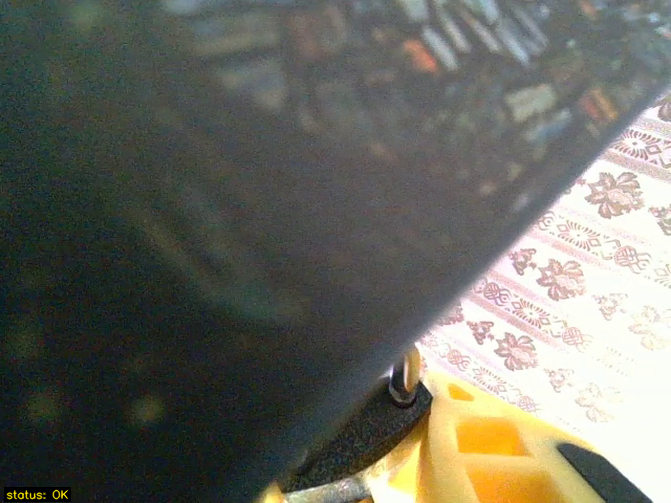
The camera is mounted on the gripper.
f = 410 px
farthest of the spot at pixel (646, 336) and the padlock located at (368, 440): the spot at pixel (646, 336)
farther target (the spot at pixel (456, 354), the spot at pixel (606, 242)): the spot at pixel (456, 354)
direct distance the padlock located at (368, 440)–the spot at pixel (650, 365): 0.671m
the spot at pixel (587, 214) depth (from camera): 0.587m
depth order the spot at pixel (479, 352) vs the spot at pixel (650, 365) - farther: the spot at pixel (479, 352)
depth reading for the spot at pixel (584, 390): 0.616m
